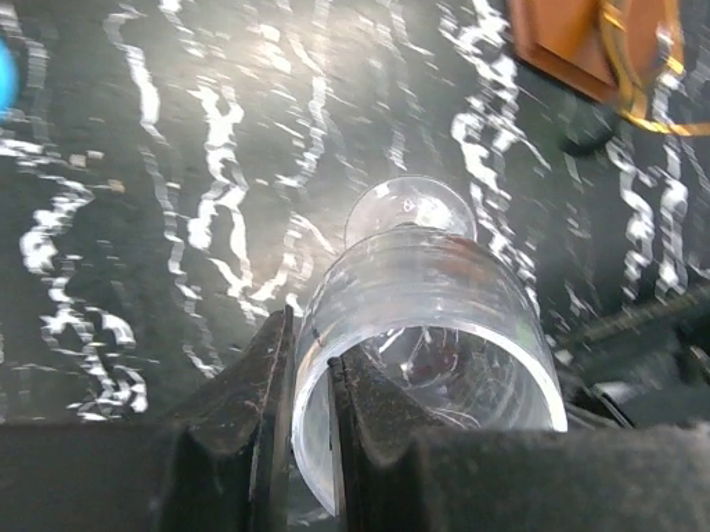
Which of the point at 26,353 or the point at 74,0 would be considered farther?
the point at 26,353

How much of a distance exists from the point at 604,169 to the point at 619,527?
495 mm

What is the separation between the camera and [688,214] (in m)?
0.515

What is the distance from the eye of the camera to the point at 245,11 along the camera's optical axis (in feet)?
1.165

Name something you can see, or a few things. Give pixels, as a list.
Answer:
- clear glass [429, 318]

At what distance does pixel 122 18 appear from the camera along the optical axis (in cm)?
33.2

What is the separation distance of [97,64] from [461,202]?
281 millimetres

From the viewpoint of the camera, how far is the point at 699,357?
55.1 centimetres

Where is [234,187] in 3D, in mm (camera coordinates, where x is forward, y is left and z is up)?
(379, 85, 56)

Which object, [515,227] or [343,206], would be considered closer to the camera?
[343,206]

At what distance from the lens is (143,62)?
0.342 m

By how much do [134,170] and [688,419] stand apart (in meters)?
0.581

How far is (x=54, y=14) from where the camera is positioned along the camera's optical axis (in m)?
0.319

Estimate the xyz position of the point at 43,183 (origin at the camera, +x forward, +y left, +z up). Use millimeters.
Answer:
(338, 202, 54)

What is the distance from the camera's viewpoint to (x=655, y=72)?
46.8cm

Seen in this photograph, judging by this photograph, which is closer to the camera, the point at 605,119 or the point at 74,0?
the point at 74,0

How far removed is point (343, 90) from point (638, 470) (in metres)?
0.381

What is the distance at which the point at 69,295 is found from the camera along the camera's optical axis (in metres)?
0.359
